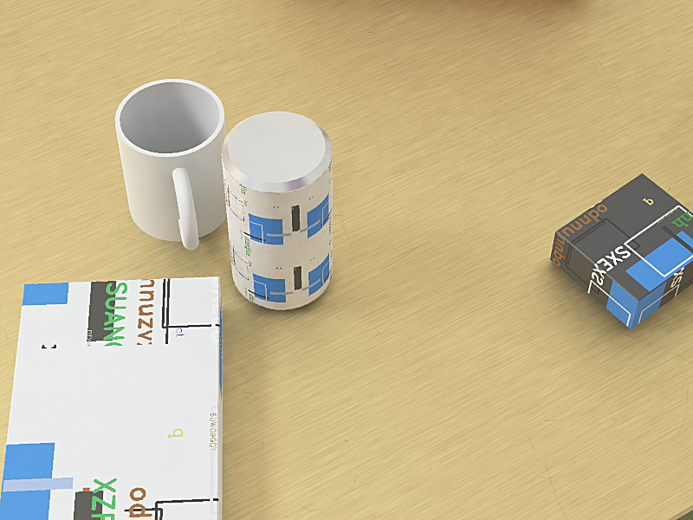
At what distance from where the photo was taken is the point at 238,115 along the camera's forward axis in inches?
40.56

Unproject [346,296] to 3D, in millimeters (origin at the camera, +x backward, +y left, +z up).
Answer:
(-928, 0, -24)

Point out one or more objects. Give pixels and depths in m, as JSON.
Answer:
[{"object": "mug", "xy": [176, 175], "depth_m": 0.896}]

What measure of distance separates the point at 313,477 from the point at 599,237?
9.66 inches

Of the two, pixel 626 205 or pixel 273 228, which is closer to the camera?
pixel 273 228

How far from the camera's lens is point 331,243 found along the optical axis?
35.61 inches

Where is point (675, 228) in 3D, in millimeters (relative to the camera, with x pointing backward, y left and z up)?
(-926, -214, 21)

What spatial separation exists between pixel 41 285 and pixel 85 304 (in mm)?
33

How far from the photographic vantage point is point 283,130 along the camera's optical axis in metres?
0.853

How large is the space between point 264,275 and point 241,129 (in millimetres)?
96

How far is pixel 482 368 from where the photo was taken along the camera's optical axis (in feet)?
2.929

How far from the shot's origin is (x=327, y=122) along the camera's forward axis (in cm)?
102.7

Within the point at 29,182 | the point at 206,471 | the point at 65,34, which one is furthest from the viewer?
the point at 65,34

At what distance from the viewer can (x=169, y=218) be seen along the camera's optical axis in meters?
0.938

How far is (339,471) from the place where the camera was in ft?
2.775

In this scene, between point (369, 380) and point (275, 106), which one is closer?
point (369, 380)

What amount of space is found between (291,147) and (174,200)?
11.6 centimetres

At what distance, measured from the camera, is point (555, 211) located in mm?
975
